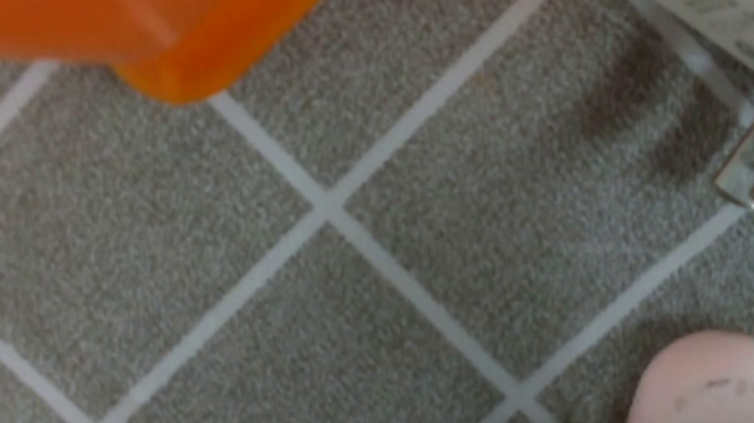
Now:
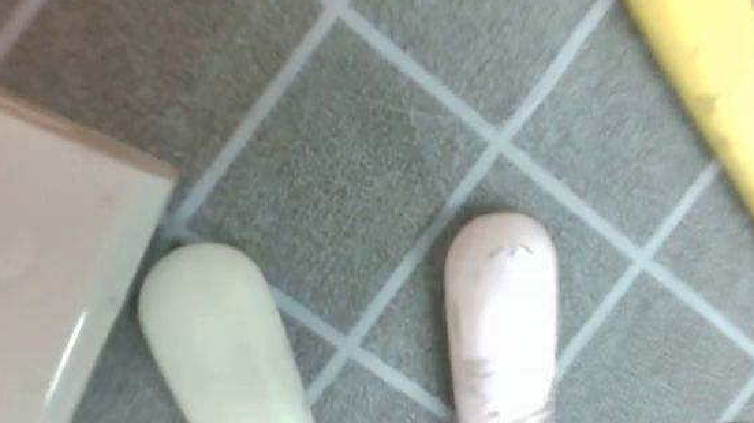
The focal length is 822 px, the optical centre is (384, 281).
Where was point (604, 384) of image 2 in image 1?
out of view
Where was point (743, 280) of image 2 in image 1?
out of view
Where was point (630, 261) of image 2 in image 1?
out of view
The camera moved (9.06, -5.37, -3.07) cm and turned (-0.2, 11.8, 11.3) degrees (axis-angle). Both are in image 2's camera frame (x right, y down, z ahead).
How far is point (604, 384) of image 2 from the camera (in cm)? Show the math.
In image 1: out of view, so can't triangulate
Depth: about 20.2 cm
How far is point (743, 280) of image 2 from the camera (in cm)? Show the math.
In image 1: out of view, so can't triangulate
Depth: about 20.1 cm
